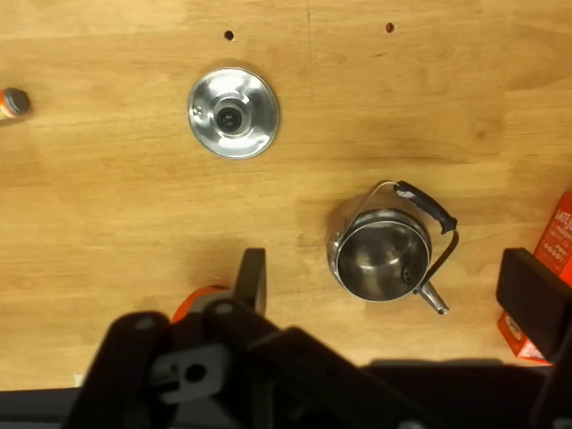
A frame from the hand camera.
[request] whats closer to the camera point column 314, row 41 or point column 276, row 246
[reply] For point column 314, row 41 versus point column 276, row 246, closer to the camera is point column 314, row 41.
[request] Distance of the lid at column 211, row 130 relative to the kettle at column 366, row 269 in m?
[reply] From the kettle at column 366, row 269 to the lid at column 211, row 130 it is 0.225 m.
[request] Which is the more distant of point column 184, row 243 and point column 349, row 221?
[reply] Of the two, point column 184, row 243 and point column 349, row 221, the farther is point column 184, row 243.
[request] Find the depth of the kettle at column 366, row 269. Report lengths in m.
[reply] The range from the camera to the kettle at column 366, row 269 is 0.482 m.
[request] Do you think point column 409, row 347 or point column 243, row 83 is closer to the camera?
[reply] Of point column 409, row 347 and point column 243, row 83, nearest the camera position is point column 243, row 83.
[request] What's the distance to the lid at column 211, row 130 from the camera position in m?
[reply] The lid at column 211, row 130 appears at a camera distance of 0.466 m.
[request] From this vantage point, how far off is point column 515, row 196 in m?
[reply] Point column 515, row 196 is at a depth of 0.492 m.
